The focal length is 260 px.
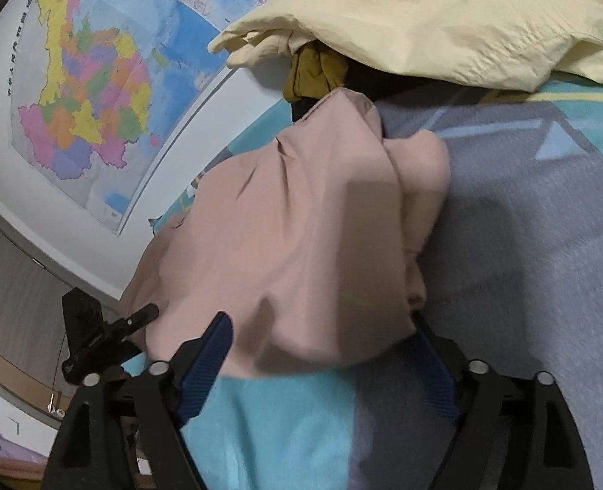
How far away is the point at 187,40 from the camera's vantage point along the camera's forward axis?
30.6 cm

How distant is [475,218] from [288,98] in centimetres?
26.4

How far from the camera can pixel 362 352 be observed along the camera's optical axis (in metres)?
0.115

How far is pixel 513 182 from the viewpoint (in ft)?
0.401

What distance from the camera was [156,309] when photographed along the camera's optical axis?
0.274 meters

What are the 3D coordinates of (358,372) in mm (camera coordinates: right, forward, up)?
(32, 135, -72)

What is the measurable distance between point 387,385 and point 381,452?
0.128ft

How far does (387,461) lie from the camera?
9.5 centimetres

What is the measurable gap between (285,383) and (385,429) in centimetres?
7.6

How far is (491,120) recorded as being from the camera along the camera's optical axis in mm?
142

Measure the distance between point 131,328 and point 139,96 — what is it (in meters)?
0.431

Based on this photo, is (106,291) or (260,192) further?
(106,291)

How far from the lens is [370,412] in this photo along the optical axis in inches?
4.64

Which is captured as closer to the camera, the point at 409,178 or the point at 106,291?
the point at 409,178

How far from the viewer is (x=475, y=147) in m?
0.149

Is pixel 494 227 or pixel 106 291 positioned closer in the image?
pixel 494 227

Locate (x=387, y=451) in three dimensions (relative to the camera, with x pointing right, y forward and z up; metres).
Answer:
(0.042, 0.098, -0.106)

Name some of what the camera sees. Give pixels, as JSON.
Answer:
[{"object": "coloured wall map", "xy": [85, 100]}]
